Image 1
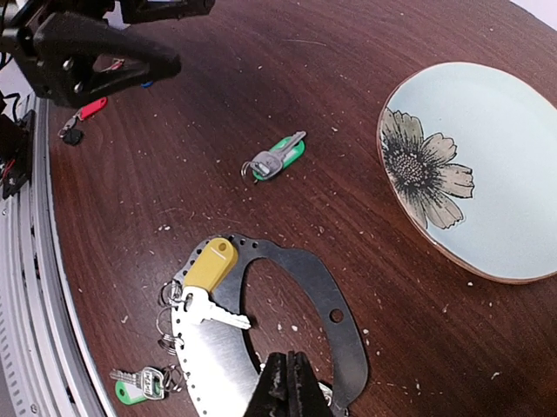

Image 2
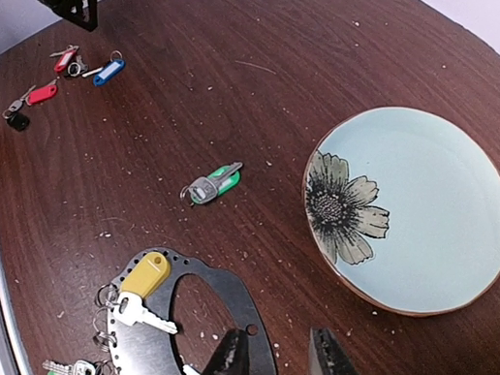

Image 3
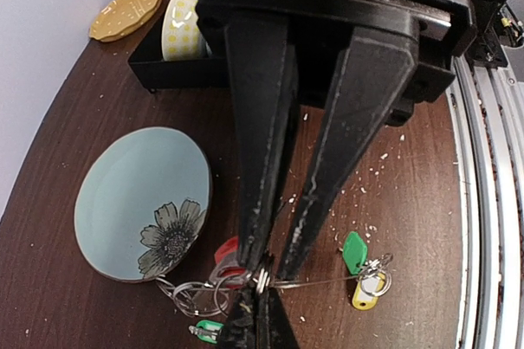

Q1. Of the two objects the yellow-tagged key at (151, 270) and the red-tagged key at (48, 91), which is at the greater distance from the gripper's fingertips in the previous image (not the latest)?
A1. the red-tagged key

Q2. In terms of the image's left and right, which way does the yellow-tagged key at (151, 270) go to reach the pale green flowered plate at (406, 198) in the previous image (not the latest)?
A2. right

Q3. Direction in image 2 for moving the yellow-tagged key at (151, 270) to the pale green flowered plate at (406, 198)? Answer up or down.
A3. up

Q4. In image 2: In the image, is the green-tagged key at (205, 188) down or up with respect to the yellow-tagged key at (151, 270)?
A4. up

